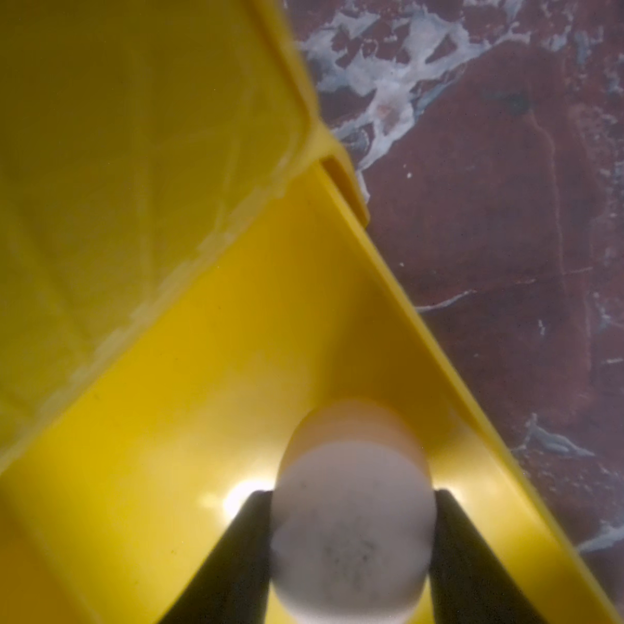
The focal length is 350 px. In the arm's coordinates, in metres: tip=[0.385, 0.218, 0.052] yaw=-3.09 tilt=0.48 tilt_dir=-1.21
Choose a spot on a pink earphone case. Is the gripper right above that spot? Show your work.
Pink earphone case: pixel (351, 519)
Where the gripper would land: (349, 506)
Error right in the image: about 0.003 m
Error up in the image: about 0.005 m (as if seen from straight overhead; perspective puts the point's pixel below the landing spot)
Image right, in the arm's axes = (cos(yaw), sin(yaw)) = (cos(-3.09), sin(-3.09)) = (-0.999, -0.052)
Image up, in the arm's axes = (-sin(yaw), cos(yaw)) = (0.052, -0.999)
Move = error right * image right + error up * image up = 0.003 * (-0.999, -0.052) + 0.005 * (0.052, -0.999) = (-0.003, -0.005) m
Goal = tip + move = (0.385, 0.218) + (-0.003, -0.005) = (0.382, 0.213) m
Distance to move = sqrt((-0.003)^2 + (-0.005)^2) = 0.006 m
Lined up (within 0.02 m)? 0.006 < 0.02, so yes
